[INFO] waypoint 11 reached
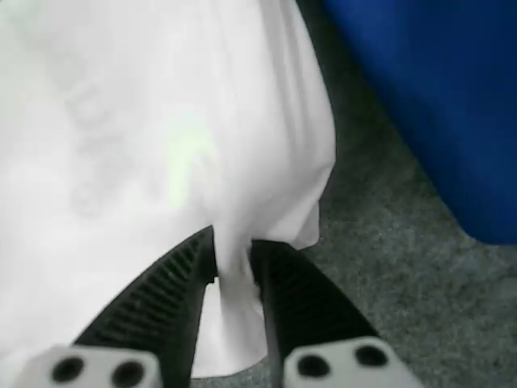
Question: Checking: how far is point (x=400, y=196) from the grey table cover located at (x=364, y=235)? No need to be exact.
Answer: ~2 centimetres

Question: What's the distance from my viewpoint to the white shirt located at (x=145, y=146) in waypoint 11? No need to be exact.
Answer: The depth is 13 centimetres.

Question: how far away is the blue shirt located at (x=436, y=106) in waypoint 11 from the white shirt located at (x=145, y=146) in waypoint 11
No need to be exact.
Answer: Estimated: 10 centimetres.

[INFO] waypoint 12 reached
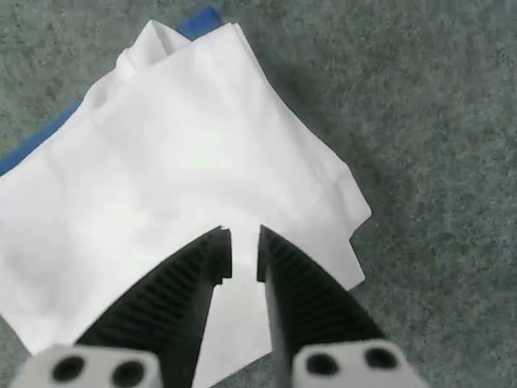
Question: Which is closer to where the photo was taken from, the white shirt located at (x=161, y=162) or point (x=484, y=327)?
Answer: The white shirt located at (x=161, y=162) is the nearer one.

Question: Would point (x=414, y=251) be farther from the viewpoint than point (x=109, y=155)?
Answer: Yes

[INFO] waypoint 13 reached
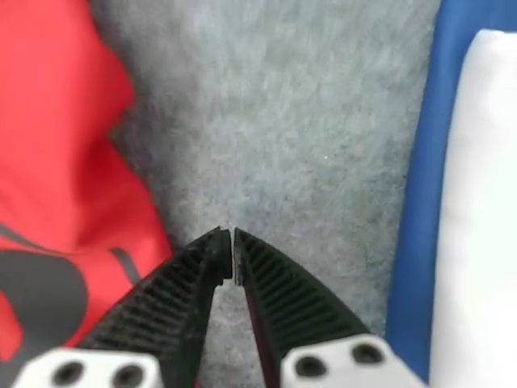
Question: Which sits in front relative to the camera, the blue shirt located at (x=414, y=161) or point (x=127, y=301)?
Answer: It's point (x=127, y=301).

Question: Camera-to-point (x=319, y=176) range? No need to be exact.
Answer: It's 13 centimetres away.

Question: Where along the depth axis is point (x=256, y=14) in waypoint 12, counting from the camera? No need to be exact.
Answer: 20 centimetres from the camera.

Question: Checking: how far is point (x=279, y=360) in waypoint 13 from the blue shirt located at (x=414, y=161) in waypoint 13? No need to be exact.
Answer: Just about 8 centimetres.

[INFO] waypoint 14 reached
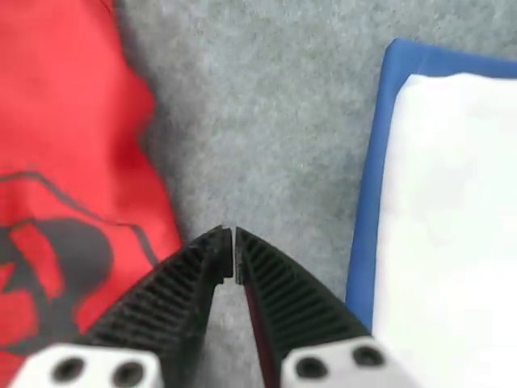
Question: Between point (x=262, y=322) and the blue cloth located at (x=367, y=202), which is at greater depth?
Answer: The blue cloth located at (x=367, y=202), I'd say.

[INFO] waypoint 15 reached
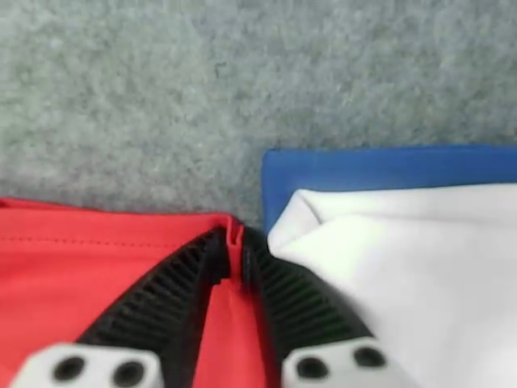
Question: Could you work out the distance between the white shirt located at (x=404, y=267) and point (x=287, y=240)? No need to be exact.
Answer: Somewhere around 3 centimetres.

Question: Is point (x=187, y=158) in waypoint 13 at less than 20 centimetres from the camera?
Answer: Yes

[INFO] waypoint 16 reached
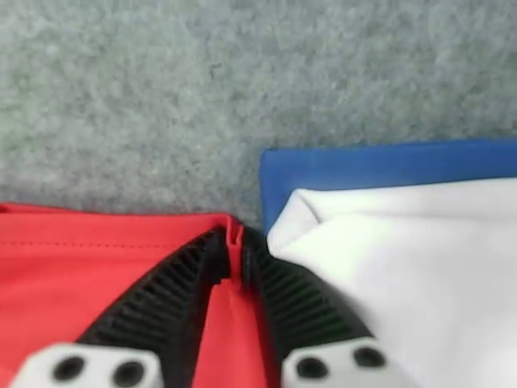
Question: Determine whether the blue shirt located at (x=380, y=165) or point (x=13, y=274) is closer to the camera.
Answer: The blue shirt located at (x=380, y=165) is in front.

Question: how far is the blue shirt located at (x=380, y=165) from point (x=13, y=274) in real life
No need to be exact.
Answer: Around 12 centimetres.

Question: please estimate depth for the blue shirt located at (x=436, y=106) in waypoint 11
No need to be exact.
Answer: That's 10 centimetres.

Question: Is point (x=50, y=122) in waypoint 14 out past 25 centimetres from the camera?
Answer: No

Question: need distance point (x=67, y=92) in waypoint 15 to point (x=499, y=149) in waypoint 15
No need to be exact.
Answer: approx 12 centimetres

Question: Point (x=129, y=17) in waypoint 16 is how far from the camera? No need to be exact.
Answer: Depth: 10 centimetres.

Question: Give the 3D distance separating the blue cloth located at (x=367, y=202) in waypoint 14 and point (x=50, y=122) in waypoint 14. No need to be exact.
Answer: The distance is about 14 centimetres.

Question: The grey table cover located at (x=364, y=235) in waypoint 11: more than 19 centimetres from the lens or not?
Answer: No

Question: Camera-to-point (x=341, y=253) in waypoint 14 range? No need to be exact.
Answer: Its depth is about 18 centimetres.

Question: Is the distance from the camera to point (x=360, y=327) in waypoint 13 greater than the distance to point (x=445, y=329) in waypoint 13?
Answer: No

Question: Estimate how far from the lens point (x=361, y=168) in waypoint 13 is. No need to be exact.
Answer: 13 centimetres or so.

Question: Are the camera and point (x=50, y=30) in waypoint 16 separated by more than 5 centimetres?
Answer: Yes

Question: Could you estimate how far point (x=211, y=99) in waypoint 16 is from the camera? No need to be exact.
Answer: Roughly 10 centimetres from the viewpoint.

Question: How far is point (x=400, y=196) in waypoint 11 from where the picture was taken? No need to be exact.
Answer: Somewhere near 13 centimetres.

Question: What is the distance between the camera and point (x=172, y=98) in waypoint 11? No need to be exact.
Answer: 13 centimetres from the camera.

